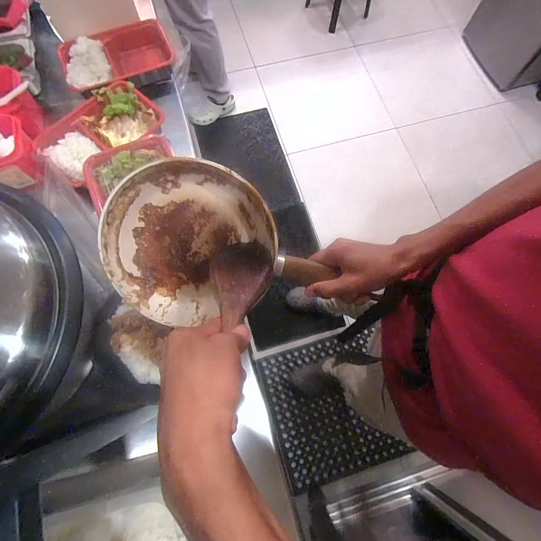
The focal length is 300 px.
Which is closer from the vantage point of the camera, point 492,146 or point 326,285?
point 326,285

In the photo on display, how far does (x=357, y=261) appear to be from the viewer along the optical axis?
36.0cm

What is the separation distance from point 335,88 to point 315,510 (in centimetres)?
183.0

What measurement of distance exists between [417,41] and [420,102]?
0.38m

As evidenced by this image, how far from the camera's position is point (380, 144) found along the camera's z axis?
1.47m

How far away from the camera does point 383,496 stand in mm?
909

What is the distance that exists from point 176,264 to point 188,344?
0.628 ft

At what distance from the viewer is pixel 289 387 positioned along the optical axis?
118.4 centimetres

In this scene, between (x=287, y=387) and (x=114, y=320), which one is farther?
(x=287, y=387)

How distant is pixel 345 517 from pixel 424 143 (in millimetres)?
1543

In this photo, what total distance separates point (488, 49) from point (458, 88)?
0.970 feet

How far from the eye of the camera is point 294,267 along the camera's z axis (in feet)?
1.25

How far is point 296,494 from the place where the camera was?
1054 mm

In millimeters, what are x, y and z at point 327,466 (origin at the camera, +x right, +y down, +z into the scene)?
(206, 708, 1099)

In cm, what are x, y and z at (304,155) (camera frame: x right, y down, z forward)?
(16.6, -55.2, 146.3)

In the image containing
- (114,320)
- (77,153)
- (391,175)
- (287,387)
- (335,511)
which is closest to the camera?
(114,320)

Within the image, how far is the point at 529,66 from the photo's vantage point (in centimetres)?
145.1

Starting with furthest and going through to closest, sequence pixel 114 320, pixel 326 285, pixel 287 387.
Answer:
pixel 287 387, pixel 114 320, pixel 326 285

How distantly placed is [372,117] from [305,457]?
5.169 ft

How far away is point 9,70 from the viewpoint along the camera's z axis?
1.810 feet

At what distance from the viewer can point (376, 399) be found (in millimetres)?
1144

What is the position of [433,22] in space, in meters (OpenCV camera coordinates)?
(0.866, -1.319, 1.615)
